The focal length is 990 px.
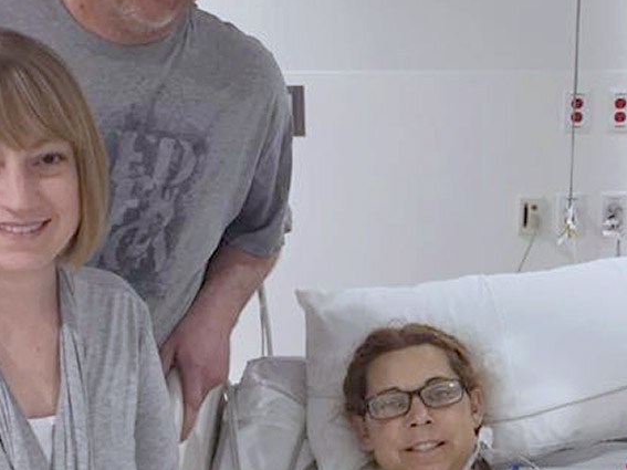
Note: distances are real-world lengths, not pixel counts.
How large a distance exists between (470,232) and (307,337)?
1.26 m

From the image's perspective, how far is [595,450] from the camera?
6.07ft

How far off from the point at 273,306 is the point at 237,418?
1.39 m

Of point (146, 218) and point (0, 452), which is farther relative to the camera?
point (146, 218)

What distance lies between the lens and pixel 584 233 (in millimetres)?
3036

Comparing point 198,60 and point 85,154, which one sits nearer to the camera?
point 85,154

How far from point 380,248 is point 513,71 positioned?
0.68 metres

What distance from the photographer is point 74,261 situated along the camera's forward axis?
1179 mm

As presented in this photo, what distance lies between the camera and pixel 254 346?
3265mm

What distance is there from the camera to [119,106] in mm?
1430

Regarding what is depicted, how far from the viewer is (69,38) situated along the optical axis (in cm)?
142

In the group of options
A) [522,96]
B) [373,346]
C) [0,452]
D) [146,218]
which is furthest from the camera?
[522,96]

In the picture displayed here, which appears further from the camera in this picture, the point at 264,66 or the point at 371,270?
the point at 371,270

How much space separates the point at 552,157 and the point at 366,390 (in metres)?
1.49

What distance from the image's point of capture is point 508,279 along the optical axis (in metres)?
2.03

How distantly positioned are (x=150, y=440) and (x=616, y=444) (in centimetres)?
100

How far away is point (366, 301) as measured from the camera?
76.7 inches

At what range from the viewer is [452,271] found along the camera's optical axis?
3108mm

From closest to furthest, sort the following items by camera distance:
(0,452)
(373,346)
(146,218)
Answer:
1. (0,452)
2. (146,218)
3. (373,346)

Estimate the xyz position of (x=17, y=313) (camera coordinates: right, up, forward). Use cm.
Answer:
(-33, -9, 116)

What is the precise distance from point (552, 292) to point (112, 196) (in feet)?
3.11

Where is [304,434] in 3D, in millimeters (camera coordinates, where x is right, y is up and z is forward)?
(-13, -361, 1842)

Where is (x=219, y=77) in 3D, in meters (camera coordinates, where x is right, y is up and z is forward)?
(-0.14, 0.23, 1.50)
